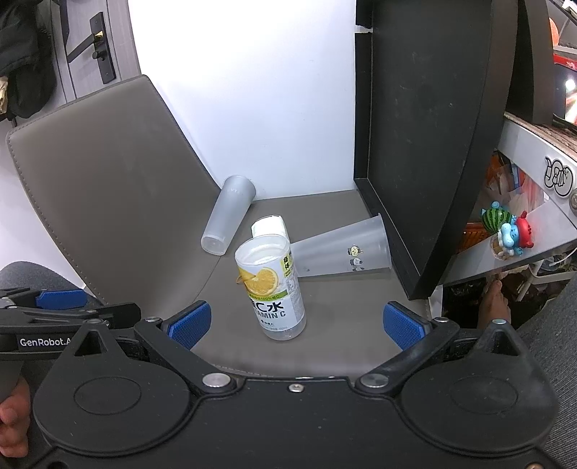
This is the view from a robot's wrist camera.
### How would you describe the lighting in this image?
Bright and fairly even

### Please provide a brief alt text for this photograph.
A black gripper with blue pads faces a bottle and two translucent cups on a grey surface.

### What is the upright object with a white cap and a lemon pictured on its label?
It is a drink bottle.

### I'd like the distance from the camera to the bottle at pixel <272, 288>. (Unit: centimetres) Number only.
28.5

